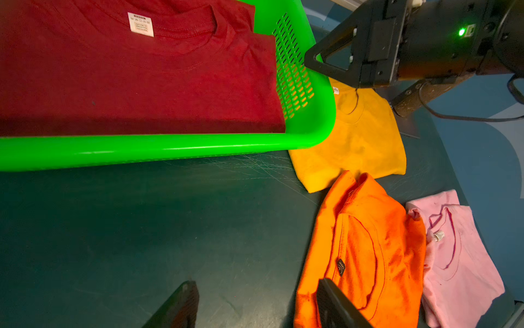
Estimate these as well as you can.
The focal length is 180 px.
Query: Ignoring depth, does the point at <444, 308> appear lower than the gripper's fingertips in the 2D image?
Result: Yes.
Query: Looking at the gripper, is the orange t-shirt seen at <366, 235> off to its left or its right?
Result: Right.
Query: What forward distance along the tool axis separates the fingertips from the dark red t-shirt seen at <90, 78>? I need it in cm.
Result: Approximately 15.3 centimeters.
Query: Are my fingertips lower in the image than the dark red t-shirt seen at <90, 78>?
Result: Yes.
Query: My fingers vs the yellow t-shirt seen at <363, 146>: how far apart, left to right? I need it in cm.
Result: Right: 19.8 centimeters.
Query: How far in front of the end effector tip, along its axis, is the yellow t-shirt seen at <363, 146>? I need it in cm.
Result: Approximately 27.0 centimeters.
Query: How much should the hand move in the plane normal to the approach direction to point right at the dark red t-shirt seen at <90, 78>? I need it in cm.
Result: Left: 18.1 centimeters / up: 8.2 centimeters.
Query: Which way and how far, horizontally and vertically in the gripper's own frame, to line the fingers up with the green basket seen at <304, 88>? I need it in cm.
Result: Right: 5.9 centimeters / up: 6.9 centimeters.
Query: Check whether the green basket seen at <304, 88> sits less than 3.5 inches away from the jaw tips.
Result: No.
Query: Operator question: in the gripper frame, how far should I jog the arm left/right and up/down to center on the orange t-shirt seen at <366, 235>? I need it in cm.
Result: Right: 17.3 centimeters / down: 13.3 centimeters.
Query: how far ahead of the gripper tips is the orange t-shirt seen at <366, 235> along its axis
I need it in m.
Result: Approximately 0.158 meters.
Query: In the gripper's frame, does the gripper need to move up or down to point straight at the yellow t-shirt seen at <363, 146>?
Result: Down.
